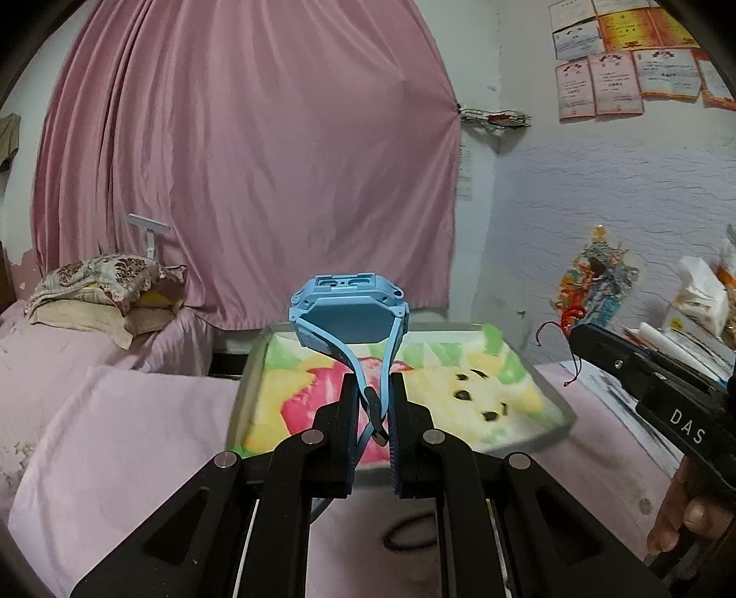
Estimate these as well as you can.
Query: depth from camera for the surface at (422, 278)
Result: 131.8 centimetres
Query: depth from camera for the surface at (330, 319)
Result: 13.1 centimetres
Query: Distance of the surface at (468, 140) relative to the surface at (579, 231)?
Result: 69.0 centimetres
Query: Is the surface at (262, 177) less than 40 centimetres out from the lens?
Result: nope
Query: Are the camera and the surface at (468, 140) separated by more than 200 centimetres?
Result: nope
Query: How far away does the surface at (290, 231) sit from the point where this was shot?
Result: 114.2 centimetres
